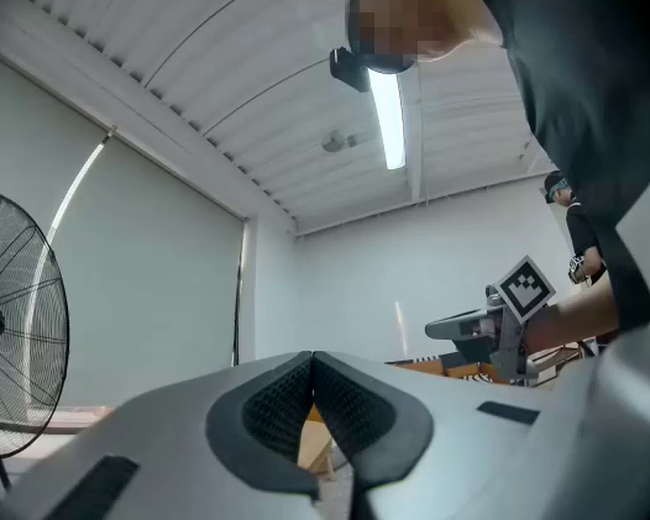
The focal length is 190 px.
Q1. Okay, the spot at pixel (267, 126) versus the spot at pixel (431, 166): which one's closer to the camera? Use a full sentence.
A1. Looking at the spot at pixel (267, 126) and the spot at pixel (431, 166), what sits nearer the lens is the spot at pixel (267, 126).

Q2. Say whether the spot at pixel (211, 136) is located less than 0.75 m from the camera that shot this. Yes or no?
A2. no

Q3. If you stretched a string from the spot at pixel (241, 242) straight to the spot at pixel (181, 174), how long would it be, in m? Roughly is fine. Use a full sentence.
A3. Going straight from the spot at pixel (241, 242) to the spot at pixel (181, 174) covers 1.0 m.

Q4. Tell me the distance between the camera and the spot at pixel (361, 231). Use m. Roughly is fine. Use a full sentence.
A4. The spot at pixel (361, 231) sits 2.7 m from the camera.

Q5. The spot at pixel (361, 231) to the spot at pixel (431, 166), how far, in m? Roughly is fine. Use a full sentence.
A5. The real-world distance between the spot at pixel (361, 231) and the spot at pixel (431, 166) is approximately 1.3 m.

Q6. What is the true 3D distance from the spot at pixel (267, 126) to the spot at pixel (211, 136), in m? Roughly is fine. Use a full sentence.
A6. The estimated distance from the spot at pixel (211, 136) to the spot at pixel (267, 126) is 0.6 m.

Q7. Tell me the distance between the camera and the spot at pixel (181, 174). Use m. Roughly is fine. Use a full sentence.
A7. Relative to the camera, the spot at pixel (181, 174) sits at a depth of 1.3 m.

Q8. How far away from the viewer does the spot at pixel (438, 300) sit, in m? Roughly is fine. Use a full sentence.
A8. As far as I can tell, the spot at pixel (438, 300) is 2.1 m from the camera.

